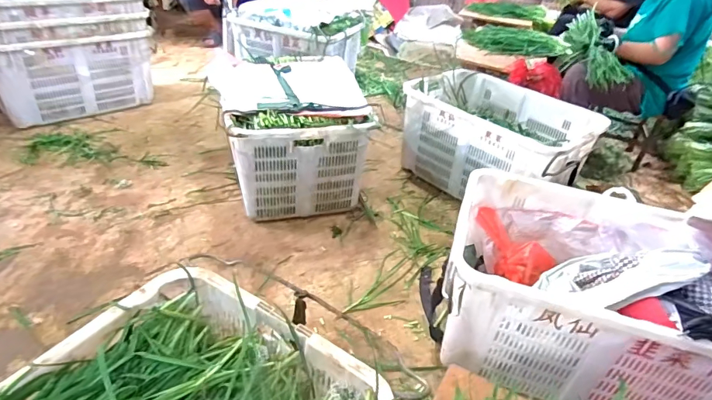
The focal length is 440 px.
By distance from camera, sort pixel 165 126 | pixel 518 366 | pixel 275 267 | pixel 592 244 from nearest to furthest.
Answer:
pixel 518 366 → pixel 592 244 → pixel 275 267 → pixel 165 126

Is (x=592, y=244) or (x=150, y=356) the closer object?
(x=150, y=356)

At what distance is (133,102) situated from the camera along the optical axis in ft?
6.928

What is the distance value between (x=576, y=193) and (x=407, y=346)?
0.608 m

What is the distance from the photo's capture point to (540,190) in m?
1.195

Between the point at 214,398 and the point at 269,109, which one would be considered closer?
the point at 214,398

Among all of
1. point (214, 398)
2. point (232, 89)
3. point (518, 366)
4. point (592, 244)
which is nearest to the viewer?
point (214, 398)

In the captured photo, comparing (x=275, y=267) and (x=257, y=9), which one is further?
(x=257, y=9)

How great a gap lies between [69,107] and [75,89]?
8.4 cm

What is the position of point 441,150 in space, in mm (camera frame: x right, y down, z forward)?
(328, -192, 1674)

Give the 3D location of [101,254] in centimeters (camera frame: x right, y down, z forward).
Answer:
(-74.4, 16.0, 128.0)

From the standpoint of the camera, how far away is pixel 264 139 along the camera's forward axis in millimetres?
1265

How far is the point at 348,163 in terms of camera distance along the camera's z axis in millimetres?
1434

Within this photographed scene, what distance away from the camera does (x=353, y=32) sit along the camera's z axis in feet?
7.841

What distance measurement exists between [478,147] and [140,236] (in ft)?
3.801

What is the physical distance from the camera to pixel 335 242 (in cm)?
143.1

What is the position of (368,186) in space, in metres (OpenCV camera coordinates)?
(0.050, -0.053, 1.705)

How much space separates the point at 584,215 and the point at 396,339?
59.6 centimetres

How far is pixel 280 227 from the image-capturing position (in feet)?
4.843

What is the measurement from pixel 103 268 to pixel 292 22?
1.615 meters

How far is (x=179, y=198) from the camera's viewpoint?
5.038 feet

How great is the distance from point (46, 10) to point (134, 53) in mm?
375

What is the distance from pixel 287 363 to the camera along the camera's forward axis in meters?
0.711
